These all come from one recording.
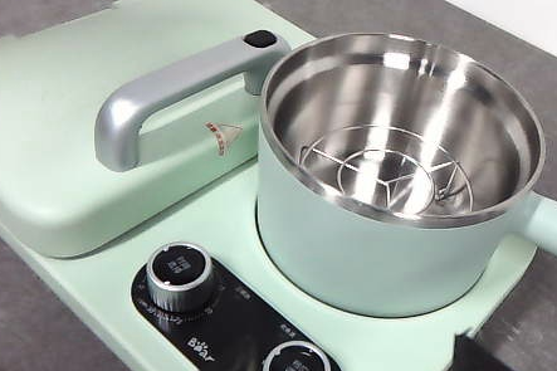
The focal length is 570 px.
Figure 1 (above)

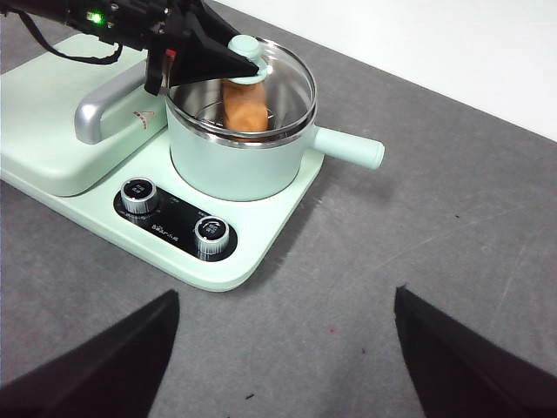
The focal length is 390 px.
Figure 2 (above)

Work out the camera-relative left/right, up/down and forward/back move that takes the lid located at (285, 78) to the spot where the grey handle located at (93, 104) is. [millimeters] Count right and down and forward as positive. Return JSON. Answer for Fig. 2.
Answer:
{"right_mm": -183, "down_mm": 44, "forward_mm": -54}
